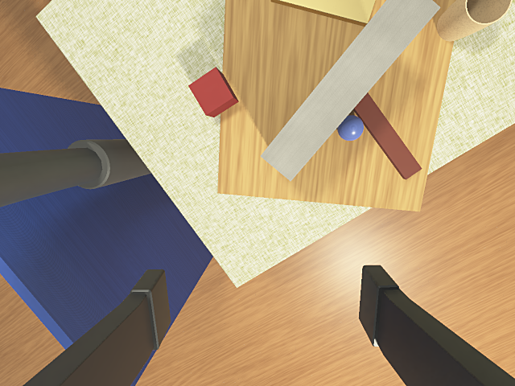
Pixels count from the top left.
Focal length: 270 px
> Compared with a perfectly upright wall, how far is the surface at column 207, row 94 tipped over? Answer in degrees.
90
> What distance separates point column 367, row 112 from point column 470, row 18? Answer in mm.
160
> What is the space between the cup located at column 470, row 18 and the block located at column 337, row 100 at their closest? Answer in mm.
86
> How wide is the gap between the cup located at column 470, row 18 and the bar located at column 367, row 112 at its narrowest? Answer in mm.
129
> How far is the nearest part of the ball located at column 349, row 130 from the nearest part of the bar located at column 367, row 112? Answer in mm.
5
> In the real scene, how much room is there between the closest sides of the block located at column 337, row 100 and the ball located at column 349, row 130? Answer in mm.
15
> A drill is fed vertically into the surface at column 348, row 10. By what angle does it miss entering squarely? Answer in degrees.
0
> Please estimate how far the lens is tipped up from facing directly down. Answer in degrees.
13
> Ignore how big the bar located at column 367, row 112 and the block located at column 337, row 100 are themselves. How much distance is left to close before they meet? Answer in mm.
6
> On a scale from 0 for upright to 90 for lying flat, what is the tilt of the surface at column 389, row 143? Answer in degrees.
90
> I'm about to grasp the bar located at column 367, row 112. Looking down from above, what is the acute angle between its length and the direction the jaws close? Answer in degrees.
53
